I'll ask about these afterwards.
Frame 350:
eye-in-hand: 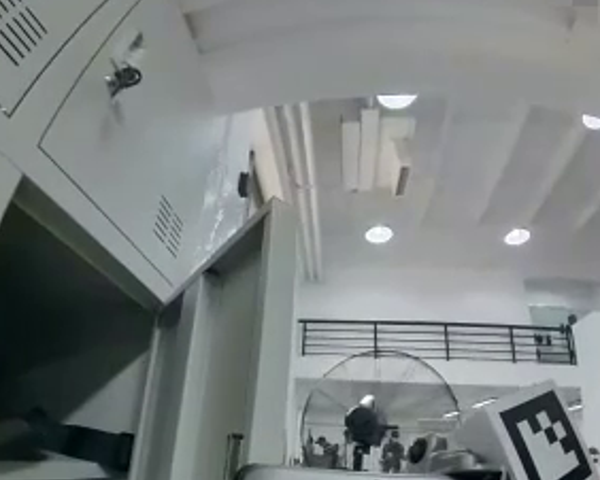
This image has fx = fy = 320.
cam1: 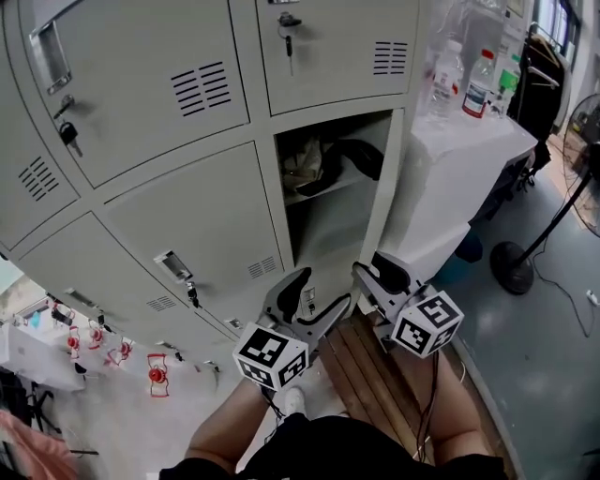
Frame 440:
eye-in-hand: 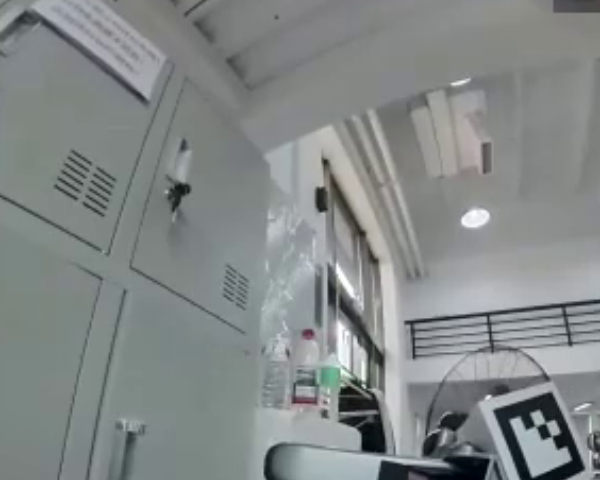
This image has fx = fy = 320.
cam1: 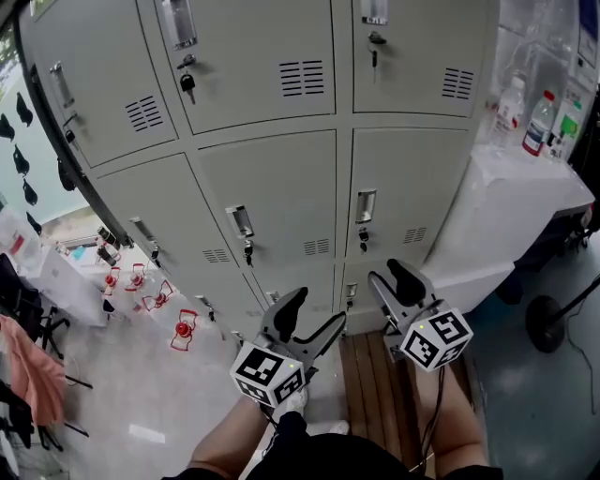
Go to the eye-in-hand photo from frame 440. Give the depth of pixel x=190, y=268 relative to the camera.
0.45 m from the camera.
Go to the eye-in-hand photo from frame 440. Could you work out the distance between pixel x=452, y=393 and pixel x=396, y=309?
About 1.82 m apart.
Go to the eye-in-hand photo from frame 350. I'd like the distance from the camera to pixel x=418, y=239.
It's roughly 6.66 m from the lens.
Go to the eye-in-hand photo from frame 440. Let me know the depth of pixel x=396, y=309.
5.83 m.
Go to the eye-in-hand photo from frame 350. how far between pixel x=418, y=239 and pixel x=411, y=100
approx 2.87 m
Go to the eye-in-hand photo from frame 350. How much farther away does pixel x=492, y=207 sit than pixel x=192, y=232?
Something like 5.32 m.
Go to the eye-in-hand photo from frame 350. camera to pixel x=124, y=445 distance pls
Depth: 0.28 m.
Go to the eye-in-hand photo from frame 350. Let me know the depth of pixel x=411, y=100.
Roughly 4.61 m from the viewpoint.
